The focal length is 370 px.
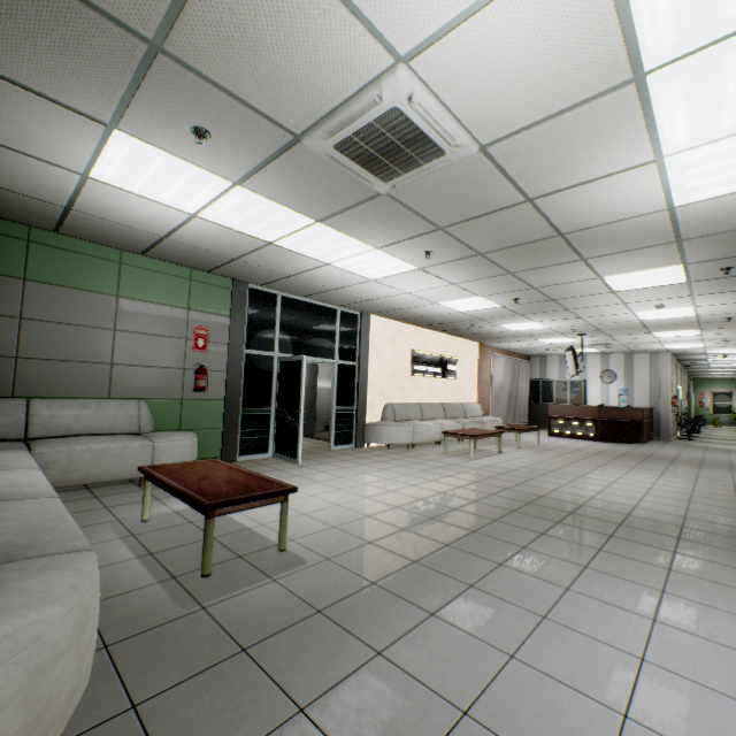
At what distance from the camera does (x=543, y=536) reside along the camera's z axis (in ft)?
12.0

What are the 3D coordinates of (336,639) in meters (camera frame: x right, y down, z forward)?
(-0.17, 1.50, 2.03)

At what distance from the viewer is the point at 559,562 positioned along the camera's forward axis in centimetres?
309

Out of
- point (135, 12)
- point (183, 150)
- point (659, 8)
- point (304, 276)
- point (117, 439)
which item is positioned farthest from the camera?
point (304, 276)

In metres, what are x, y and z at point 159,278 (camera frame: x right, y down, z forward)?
(-3.29, -1.40, 5.80)

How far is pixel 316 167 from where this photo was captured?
3193mm

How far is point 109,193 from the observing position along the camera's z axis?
3793 mm

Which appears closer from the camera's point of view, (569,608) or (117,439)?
(569,608)

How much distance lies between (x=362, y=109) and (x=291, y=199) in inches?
59.1

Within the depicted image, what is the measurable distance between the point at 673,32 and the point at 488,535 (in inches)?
151

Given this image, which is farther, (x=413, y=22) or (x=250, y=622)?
(x=250, y=622)

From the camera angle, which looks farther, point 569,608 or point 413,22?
point 569,608

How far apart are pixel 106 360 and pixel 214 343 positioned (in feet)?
5.25

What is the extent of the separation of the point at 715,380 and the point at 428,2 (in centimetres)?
3420

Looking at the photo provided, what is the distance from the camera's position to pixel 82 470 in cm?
432

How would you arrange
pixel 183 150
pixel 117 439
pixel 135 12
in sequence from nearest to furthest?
1. pixel 135 12
2. pixel 183 150
3. pixel 117 439

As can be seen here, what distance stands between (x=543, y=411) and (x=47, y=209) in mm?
16783

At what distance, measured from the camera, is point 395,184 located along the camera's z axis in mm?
3309

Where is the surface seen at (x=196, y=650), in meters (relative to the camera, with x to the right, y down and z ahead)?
(-0.89, 1.46, 1.90)

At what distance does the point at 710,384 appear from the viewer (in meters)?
26.1

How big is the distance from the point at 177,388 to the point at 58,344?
1626 mm

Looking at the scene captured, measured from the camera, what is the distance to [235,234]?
467 cm

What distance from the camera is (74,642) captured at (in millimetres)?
1273
